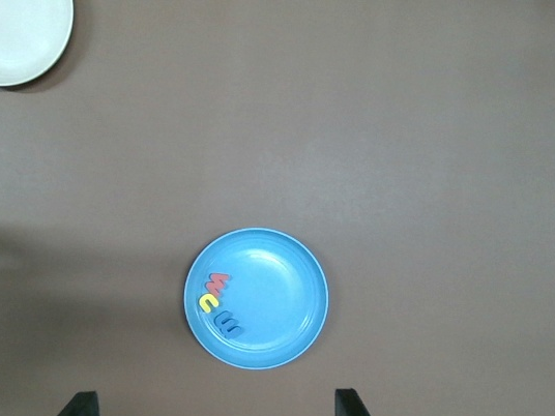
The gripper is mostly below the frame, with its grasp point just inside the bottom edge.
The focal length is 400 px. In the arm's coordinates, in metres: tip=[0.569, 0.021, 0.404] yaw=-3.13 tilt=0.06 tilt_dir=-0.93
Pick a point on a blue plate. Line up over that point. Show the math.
Blue plate: pixel (257, 285)
Where the gripper would land: (244, 273)
Gap right in the picture ≈ 0.017 m
Gap up in the picture ≈ -0.016 m
Picture right, in the arm's axes = (cos(yaw), sin(yaw)) = (cos(-3.13), sin(-3.13)) = (-1.000, -0.012)
Picture up, in the arm's axes = (-sin(yaw), cos(yaw)) = (0.012, -1.000)
Move = gap right × picture right + gap up × picture up = 0.017 × (-1.000, -0.012) + (-0.016) × (0.012, -1.000) = (-0.017, 0.016) m
New position = tip + move = (0.569, 0.021) + (-0.017, 0.016) = (0.552, 0.037) m
Length of the move = √((-0.017)² + 0.016²) = 0.023 m
Lined up to begin with (within 0.02 m)? 0.023 ≥ 0.02, so no
